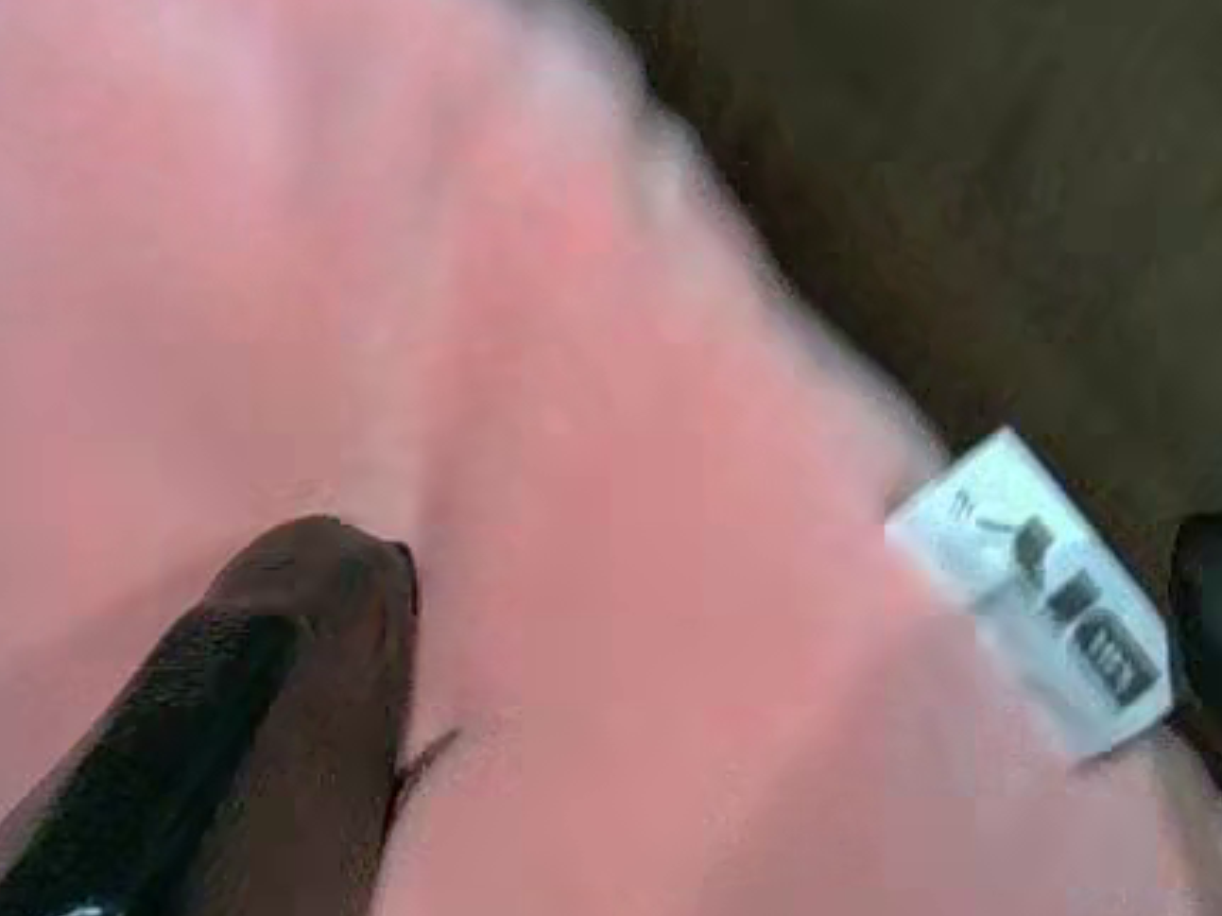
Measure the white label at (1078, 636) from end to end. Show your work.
Real size ≈ 3.0 cm
Edges: (944, 472), (1152, 727)
Size in the image = √((1152 - 944)² + (727 - 472)²) = 329 px
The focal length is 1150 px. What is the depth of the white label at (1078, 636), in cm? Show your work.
Depth = focal length × real size / size in the image = 1150 × 3.0 / 329 = 10.5 cm
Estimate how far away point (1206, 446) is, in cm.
11.6
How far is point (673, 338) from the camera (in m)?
0.12
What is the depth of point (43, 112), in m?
0.11
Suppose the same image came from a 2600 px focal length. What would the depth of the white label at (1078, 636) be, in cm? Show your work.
Depth = focal length × real size / size in the image = 2600 × 3.0 / 329 = 23.7 cm
